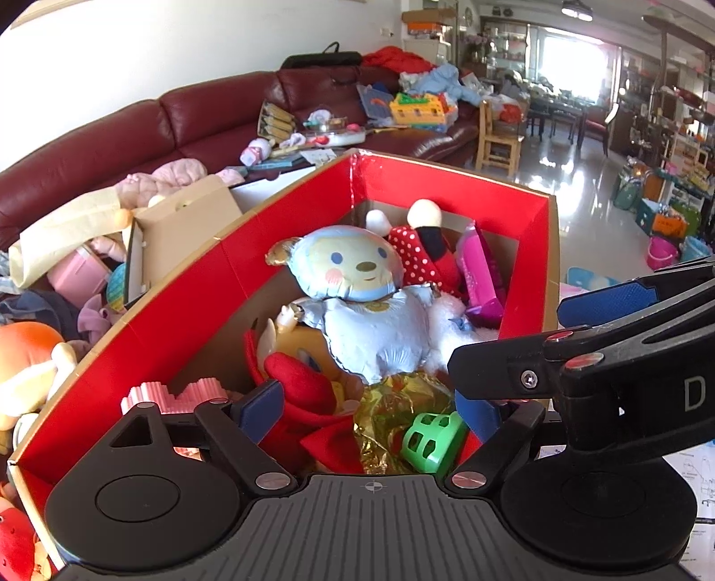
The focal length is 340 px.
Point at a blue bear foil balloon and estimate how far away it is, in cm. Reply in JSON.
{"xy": [358, 286], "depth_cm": 26.1}
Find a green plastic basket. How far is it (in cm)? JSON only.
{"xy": [431, 440], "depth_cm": 20.1}
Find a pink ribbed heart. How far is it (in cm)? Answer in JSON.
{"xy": [181, 400], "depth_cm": 20.7}
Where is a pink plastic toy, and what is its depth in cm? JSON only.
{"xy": [481, 268], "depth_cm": 30.2}
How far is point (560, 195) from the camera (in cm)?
225.0
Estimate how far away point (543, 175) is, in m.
2.64
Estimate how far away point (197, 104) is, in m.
1.10
